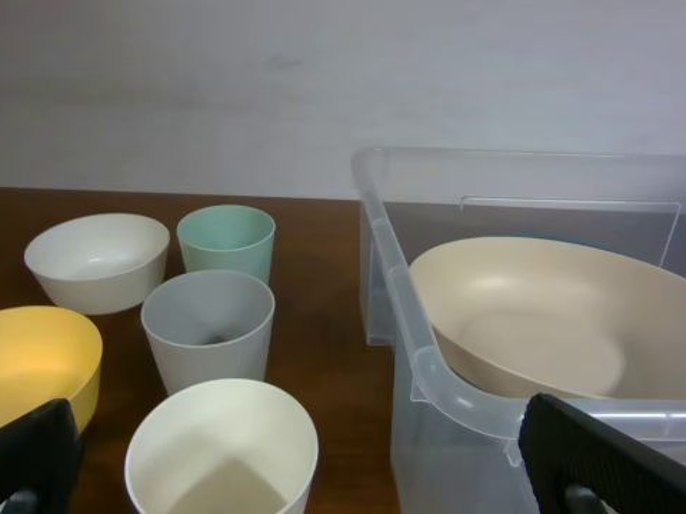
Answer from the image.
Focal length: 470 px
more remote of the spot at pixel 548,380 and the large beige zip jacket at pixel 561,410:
large beige zip jacket not visible
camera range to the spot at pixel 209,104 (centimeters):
57
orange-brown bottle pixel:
not in the image
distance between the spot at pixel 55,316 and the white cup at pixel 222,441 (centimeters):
17
